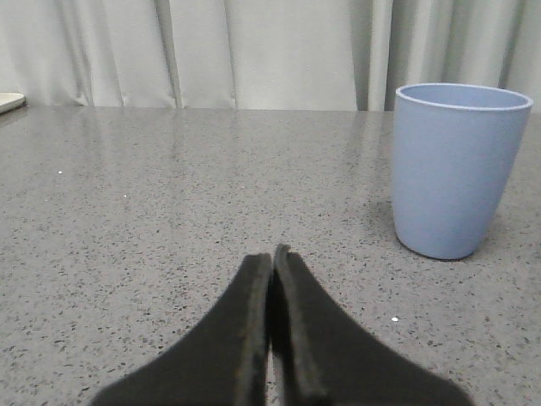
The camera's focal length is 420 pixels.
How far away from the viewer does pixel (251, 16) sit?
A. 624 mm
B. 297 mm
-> A
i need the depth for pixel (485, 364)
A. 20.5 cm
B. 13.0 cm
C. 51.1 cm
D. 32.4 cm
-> A
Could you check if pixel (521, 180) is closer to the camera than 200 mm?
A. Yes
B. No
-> B
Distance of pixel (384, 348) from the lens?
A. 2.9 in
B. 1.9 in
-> A
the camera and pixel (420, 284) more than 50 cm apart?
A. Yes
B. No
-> B
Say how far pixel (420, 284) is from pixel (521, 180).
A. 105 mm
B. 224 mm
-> B
